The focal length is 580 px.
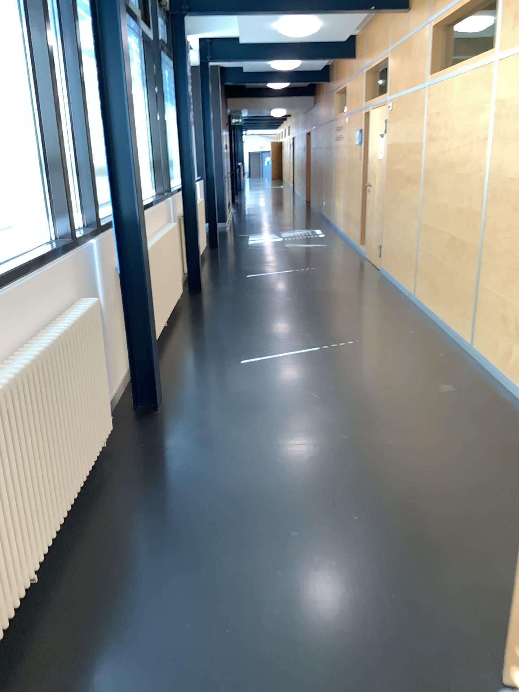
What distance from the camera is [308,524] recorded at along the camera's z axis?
2471 mm

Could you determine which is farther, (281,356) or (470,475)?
(281,356)

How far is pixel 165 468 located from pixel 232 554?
0.77 m

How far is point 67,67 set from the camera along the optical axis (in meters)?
2.81

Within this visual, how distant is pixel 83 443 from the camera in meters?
2.64

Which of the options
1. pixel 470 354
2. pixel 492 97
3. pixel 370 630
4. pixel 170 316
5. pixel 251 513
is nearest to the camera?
pixel 370 630

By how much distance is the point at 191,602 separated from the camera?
2.06 meters

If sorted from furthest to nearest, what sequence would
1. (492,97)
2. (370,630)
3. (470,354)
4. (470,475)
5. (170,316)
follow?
(170,316) → (470,354) → (492,97) → (470,475) → (370,630)

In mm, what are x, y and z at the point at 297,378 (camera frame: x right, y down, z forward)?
(274, 282, 4059)

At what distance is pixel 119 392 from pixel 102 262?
31.0 inches

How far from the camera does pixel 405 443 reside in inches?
123

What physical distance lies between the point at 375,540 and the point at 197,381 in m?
1.99

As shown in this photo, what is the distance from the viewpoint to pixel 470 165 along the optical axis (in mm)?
4305

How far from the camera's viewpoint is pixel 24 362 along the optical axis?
204cm

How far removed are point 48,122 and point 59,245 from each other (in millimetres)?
646

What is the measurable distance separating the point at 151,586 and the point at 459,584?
44.6 inches

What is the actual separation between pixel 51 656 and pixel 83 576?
36cm

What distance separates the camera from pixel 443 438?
10.4ft

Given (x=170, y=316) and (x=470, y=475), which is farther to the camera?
(x=170, y=316)

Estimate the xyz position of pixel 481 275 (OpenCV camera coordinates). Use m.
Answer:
(1.64, -0.46, 4.24)

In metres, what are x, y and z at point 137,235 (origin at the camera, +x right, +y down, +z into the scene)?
(-0.71, -0.61, 3.41)

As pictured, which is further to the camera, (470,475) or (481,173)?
(481,173)

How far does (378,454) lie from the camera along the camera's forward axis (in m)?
3.02
